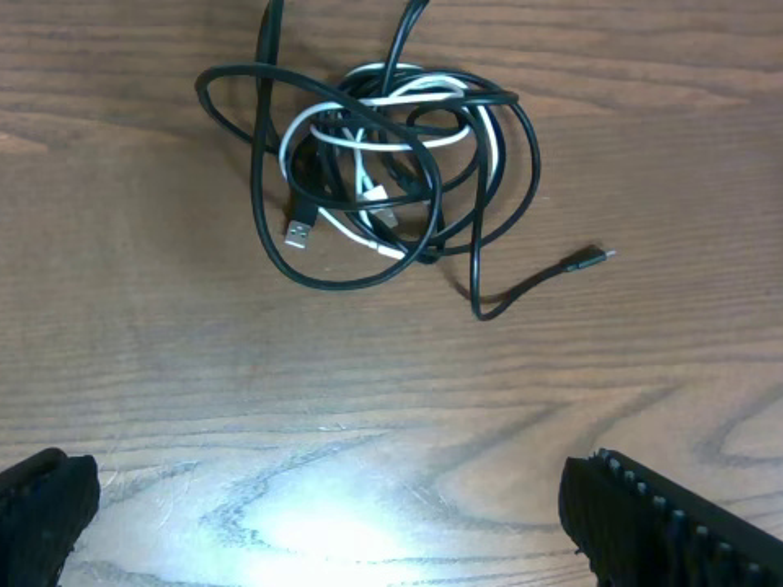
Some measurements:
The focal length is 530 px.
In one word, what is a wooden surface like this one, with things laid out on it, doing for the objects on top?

Supporting

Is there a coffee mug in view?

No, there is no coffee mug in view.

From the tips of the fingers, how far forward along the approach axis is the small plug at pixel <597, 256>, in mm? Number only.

230

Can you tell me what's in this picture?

A loose tangle of black and white cables lies on a brown wood-grain surface, with dark gripper parts showing in the two lower corners.

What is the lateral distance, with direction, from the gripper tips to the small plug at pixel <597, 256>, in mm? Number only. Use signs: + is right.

163

